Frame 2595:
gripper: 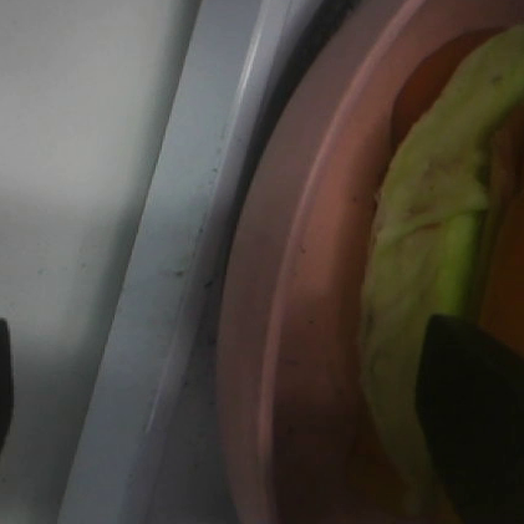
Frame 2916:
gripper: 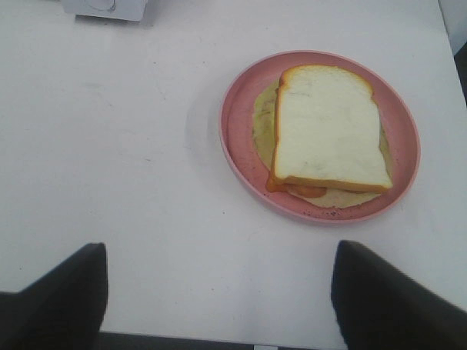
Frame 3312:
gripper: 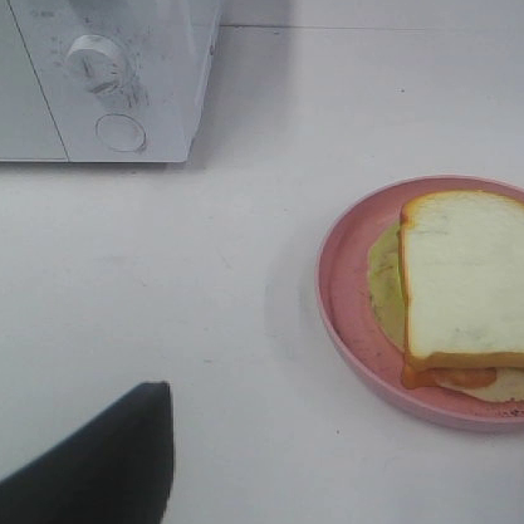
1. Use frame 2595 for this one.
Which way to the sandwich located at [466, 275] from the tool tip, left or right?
Right.
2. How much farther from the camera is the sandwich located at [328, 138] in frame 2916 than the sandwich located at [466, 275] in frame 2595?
211 mm.
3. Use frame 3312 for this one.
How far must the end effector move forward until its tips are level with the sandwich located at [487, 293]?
258 mm.
